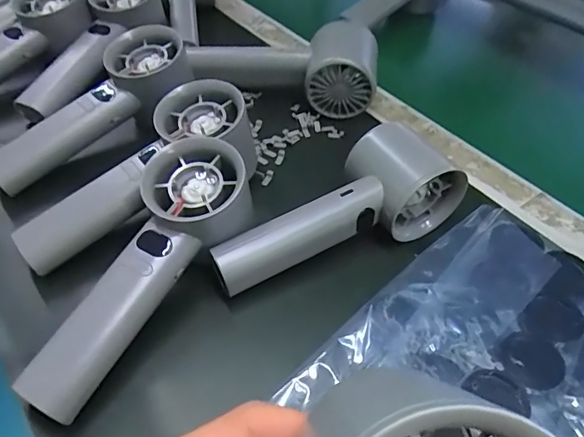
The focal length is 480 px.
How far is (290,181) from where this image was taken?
0.346 metres

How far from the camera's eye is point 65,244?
28.3cm

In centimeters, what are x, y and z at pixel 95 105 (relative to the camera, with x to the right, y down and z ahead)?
(-13.9, -8.0, 33.7)

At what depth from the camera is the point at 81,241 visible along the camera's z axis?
11.31 inches

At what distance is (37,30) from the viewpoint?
1.282ft

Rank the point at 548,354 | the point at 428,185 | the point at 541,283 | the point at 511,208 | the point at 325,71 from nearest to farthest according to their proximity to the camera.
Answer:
the point at 548,354
the point at 541,283
the point at 428,185
the point at 511,208
the point at 325,71

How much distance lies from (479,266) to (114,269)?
20.5 cm

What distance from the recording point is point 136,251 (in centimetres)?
25.3

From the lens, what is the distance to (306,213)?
0.923 feet

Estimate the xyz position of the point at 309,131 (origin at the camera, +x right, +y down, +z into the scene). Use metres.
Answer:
(0.014, -0.070, 0.383)

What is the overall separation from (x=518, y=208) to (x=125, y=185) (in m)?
0.263

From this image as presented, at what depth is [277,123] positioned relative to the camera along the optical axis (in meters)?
0.385

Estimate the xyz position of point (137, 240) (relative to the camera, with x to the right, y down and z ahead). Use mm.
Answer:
(-83, 12, 256)

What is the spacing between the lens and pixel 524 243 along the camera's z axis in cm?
29.0

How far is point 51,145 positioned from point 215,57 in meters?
0.149

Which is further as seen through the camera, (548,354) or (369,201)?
(369,201)

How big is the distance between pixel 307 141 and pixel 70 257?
191 millimetres

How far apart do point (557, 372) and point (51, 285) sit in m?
0.277

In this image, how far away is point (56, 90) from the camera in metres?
0.365

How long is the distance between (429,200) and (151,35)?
23.8 cm

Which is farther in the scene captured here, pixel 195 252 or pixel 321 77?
pixel 321 77

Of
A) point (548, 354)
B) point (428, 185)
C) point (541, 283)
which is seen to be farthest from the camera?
point (428, 185)
